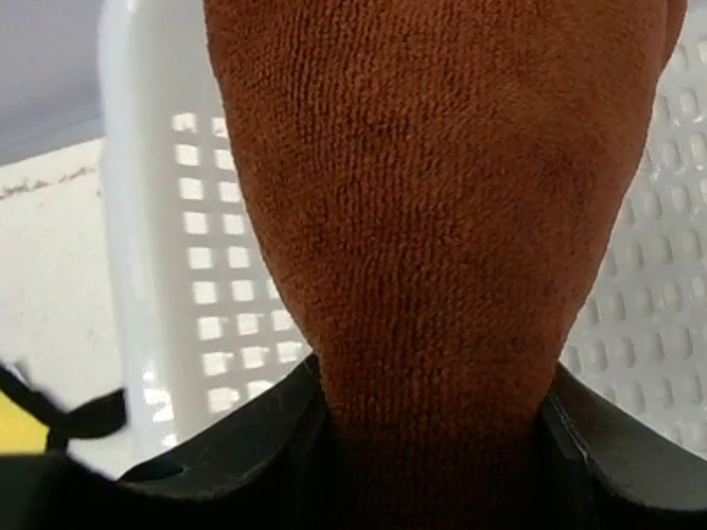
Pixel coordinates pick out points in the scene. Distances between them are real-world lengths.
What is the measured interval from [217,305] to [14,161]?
0.761 ft

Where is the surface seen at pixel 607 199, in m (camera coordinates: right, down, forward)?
(0.041, -0.011, 0.108)

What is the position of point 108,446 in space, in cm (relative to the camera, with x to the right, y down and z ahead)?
(-11.5, 8.6, 34.4)

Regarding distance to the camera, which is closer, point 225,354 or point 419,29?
point 419,29

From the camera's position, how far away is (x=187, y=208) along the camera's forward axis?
207 mm

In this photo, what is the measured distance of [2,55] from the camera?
290mm

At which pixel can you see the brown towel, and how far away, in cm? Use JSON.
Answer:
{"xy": [437, 90], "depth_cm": 9.6}

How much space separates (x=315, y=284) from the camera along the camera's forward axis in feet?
0.339

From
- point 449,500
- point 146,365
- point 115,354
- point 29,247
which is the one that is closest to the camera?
point 449,500

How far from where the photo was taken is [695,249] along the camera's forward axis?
0.221 metres

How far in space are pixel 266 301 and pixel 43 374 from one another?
197mm

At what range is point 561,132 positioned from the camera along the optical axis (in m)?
0.099

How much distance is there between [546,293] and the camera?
100 mm

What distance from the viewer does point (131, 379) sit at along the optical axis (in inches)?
7.73

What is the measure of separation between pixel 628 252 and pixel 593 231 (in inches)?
5.39

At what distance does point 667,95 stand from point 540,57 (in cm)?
15.5

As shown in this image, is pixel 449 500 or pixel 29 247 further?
pixel 29 247

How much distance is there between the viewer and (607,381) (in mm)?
232
